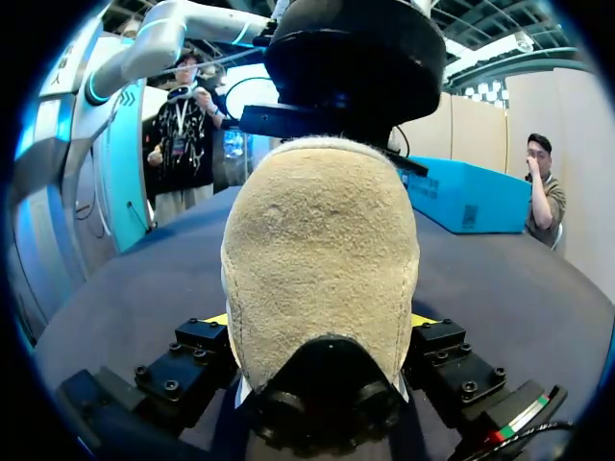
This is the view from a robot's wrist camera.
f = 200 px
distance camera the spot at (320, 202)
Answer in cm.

Somewhere near 6.0 cm.

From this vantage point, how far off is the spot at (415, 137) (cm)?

Approximately 194.0 cm.

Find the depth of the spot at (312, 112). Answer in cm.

Around 9.8 cm.

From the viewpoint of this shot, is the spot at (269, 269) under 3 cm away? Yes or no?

no

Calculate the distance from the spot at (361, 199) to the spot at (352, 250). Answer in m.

I get 0.016 m.

